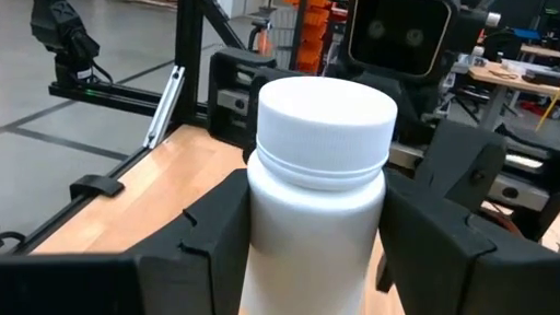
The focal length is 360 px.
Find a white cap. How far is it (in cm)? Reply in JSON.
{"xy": [327, 118], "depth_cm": 7.8}
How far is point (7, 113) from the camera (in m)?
2.378
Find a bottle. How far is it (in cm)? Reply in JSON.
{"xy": [317, 159], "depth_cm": 8.0}
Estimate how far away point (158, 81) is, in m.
3.191
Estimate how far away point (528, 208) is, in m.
0.162
